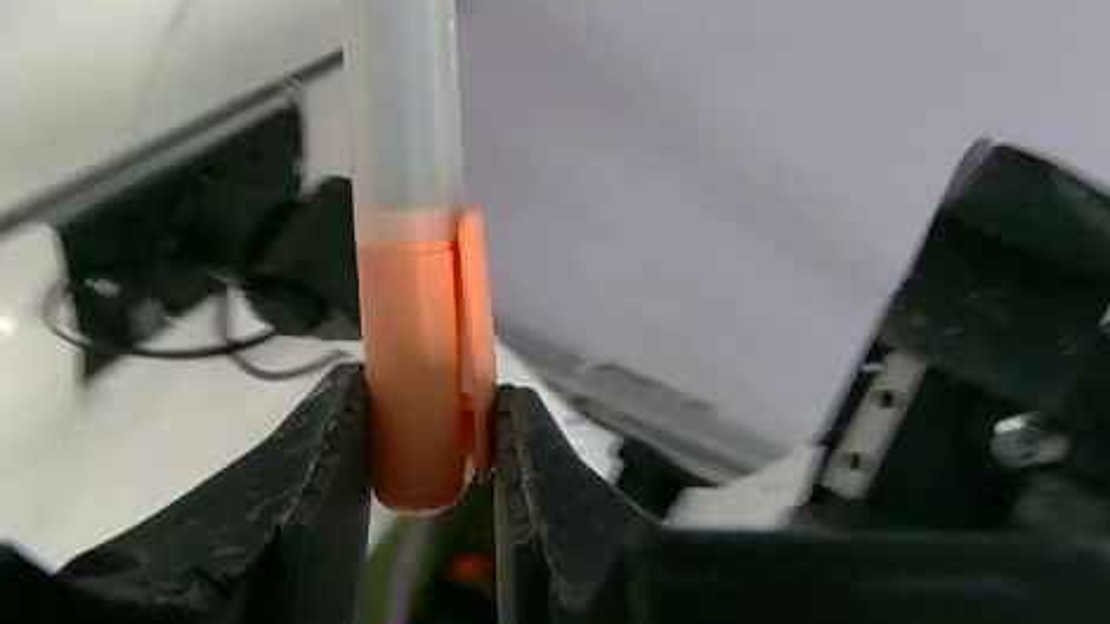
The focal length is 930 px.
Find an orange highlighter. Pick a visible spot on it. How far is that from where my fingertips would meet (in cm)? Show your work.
Where the fingertips would meet: at (434, 391), depth: about 14.9 cm
Orange highlighter: at (421, 261), depth: about 13.0 cm
Forward = object depth - fingertip depth = 13.0 - 14.9 = -1.9 cm
Right of the fingertips: about -0.1 cm
Down from the fingertips: about -2.0 cm
Distance = sqrt(forward^2 + right^2 + down^2) = sqrt((-1.9)^2 + (-0.1)^2 + (-2.0)^2) = 2.8 cm
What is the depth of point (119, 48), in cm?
47.8
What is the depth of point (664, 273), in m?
0.767
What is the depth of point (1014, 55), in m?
0.567
